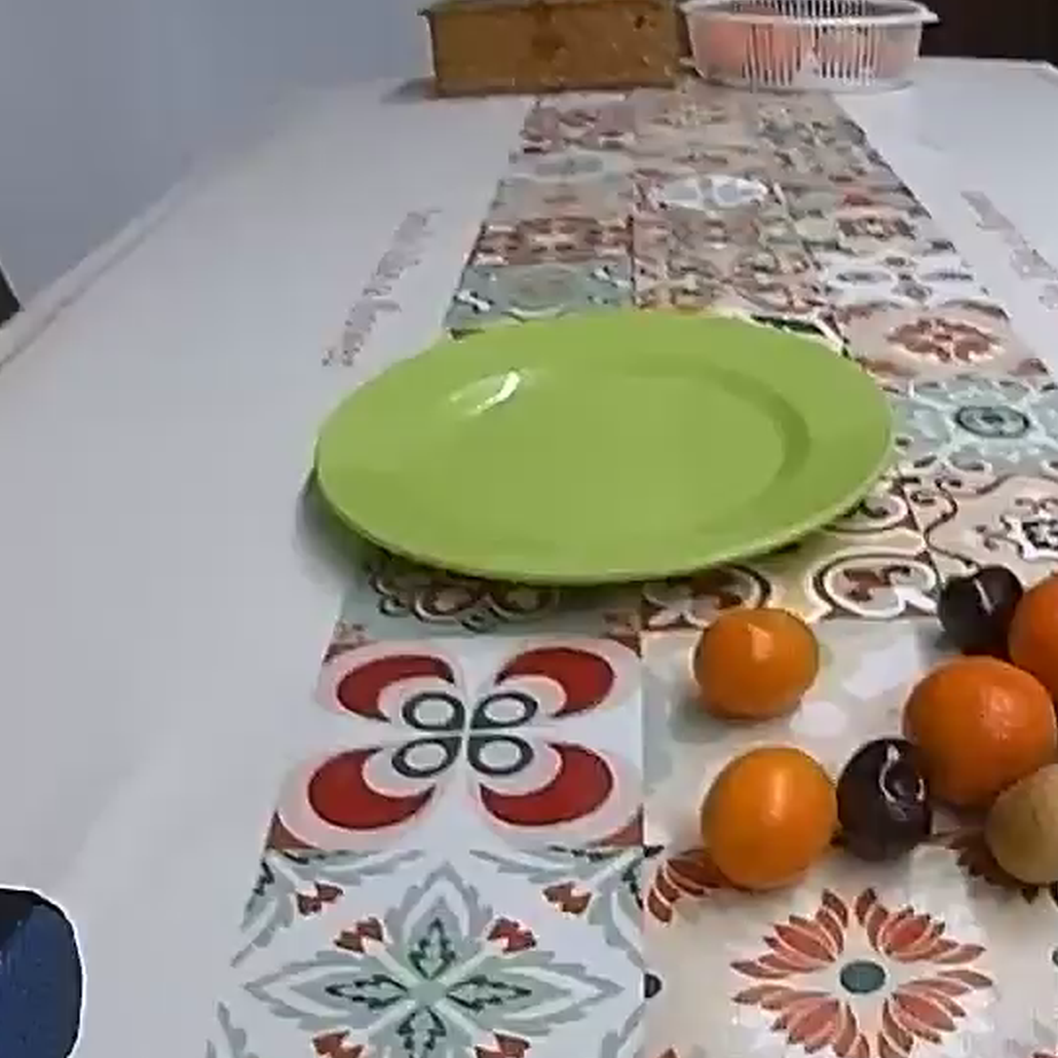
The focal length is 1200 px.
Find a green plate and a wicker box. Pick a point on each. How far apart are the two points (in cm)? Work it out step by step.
Green plate: pixel (603, 445), depth ≈ 46.9 cm
Wicker box: pixel (493, 41), depth ≈ 113.7 cm
Difference across the image ≈ 48.9 cm
Depth difference = 113.7 - 46.9 = 66.8 cm
Distance = √(difference across the image² + depth difference²) = √(48.9² + 66.8²) = 82.8 cm
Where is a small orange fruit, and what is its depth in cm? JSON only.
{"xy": [981, 717], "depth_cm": 28.0}
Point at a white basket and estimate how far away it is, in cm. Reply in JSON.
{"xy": [755, 41], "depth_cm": 110.3}
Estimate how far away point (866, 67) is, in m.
1.111
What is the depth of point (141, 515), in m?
0.463
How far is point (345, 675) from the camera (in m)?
0.364
